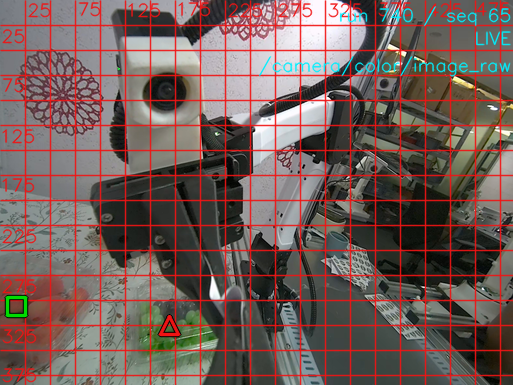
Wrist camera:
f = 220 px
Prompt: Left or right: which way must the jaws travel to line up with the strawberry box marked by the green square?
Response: left

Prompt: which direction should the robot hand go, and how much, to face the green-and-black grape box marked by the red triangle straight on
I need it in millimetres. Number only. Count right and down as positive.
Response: (-125, 259)

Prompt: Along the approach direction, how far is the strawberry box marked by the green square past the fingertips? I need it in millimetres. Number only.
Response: 137

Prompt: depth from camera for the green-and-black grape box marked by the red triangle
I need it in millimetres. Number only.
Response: 354

